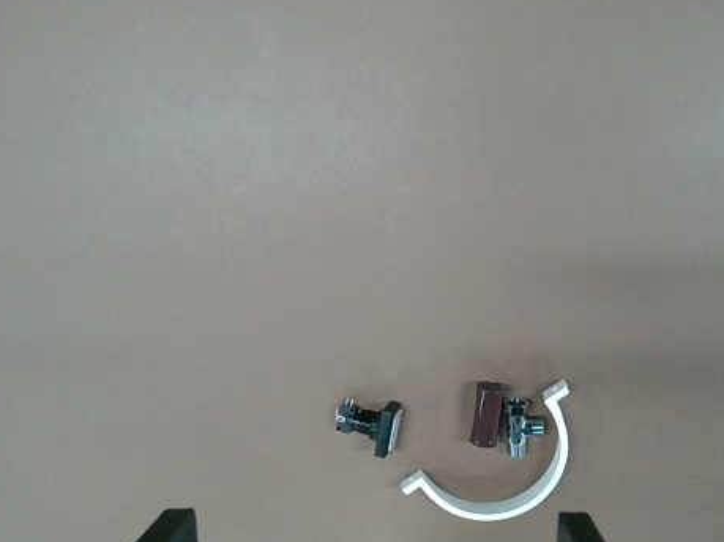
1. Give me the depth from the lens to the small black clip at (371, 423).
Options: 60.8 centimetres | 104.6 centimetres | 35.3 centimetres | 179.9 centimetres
60.8 centimetres
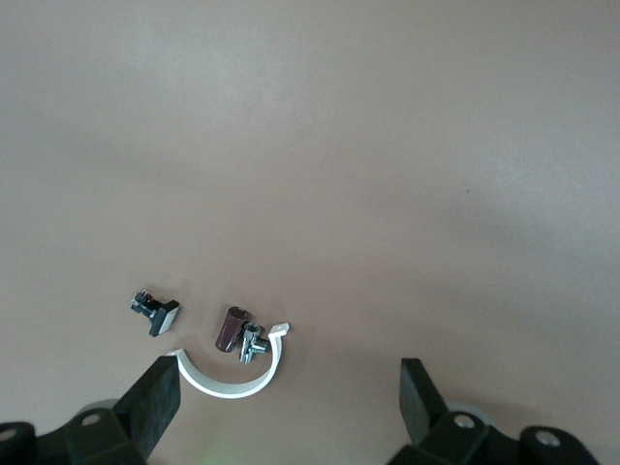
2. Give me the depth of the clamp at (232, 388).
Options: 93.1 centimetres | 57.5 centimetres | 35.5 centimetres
57.5 centimetres
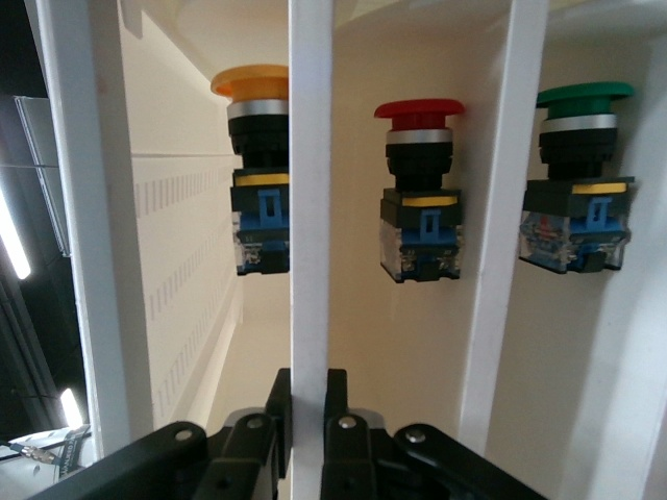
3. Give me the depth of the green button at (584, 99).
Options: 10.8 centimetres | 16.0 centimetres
16.0 centimetres
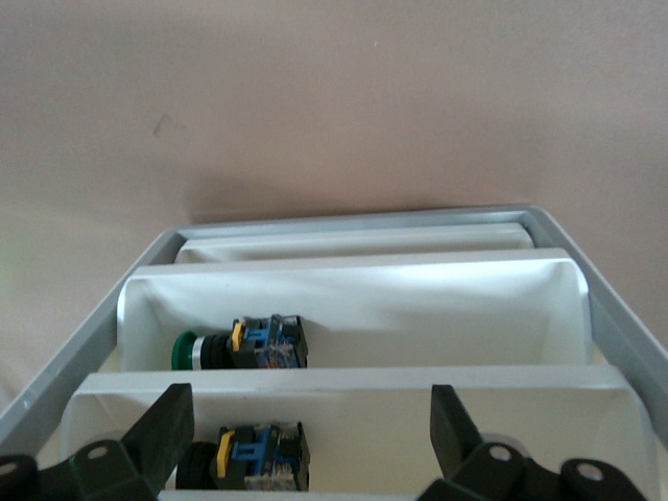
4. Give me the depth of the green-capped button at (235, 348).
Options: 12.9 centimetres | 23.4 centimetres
23.4 centimetres
